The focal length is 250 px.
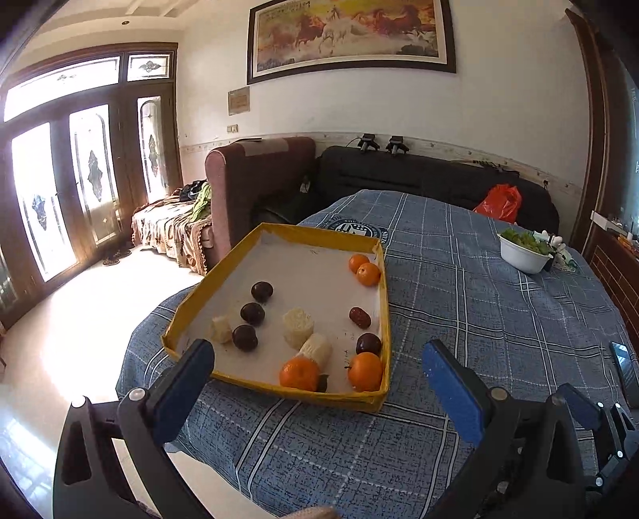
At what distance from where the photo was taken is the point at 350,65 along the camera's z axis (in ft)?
4.70

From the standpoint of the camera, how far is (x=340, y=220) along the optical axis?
23.34 inches

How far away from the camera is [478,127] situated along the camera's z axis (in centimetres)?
127.4

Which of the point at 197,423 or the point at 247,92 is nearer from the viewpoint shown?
the point at 197,423

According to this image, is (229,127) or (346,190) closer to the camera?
(346,190)

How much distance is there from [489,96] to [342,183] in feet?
4.48

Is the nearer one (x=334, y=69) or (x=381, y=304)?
(x=381, y=304)

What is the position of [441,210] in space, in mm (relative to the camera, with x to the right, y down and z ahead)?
(398, -189, 705)

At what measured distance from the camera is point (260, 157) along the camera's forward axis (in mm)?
1405

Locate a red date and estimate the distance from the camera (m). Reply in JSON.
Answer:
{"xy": [360, 317], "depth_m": 0.292}

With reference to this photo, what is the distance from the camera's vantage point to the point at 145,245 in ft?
6.78

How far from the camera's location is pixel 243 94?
1.96 metres

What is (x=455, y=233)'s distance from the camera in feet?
1.90

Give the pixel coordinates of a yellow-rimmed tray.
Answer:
(382, 304)

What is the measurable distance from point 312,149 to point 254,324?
191.9 cm

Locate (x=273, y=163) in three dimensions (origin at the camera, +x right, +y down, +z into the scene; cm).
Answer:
(-30.1, -70.5, 152.2)

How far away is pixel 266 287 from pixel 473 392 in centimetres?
29.0

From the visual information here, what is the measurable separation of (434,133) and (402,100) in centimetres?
35.2

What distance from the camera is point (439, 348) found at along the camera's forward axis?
0.09m
